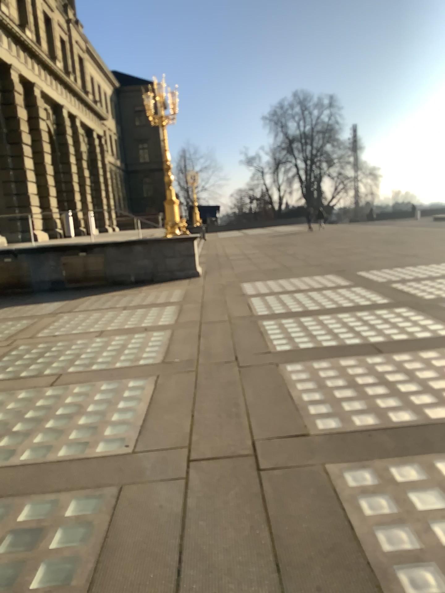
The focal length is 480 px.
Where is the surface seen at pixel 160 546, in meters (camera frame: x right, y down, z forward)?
(-0.30, 1.24, 2.34)

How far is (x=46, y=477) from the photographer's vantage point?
3.05 m

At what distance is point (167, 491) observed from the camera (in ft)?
9.18

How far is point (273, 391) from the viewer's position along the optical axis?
422 cm

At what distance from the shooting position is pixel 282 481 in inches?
110

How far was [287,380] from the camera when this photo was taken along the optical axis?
4.45 meters

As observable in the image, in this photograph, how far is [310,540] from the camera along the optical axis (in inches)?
90.1

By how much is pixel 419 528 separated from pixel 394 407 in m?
1.40

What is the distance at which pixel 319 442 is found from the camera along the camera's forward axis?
3219mm

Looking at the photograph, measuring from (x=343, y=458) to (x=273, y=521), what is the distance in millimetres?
736

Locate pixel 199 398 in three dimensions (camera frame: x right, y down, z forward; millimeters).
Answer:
(-194, 947, 4227)

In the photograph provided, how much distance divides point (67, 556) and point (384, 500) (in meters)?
1.62

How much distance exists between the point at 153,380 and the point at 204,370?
524mm

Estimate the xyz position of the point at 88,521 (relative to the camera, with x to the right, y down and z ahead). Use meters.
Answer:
(-0.71, 1.24, 2.59)

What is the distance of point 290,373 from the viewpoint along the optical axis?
4.62 m

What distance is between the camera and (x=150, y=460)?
3.18 m
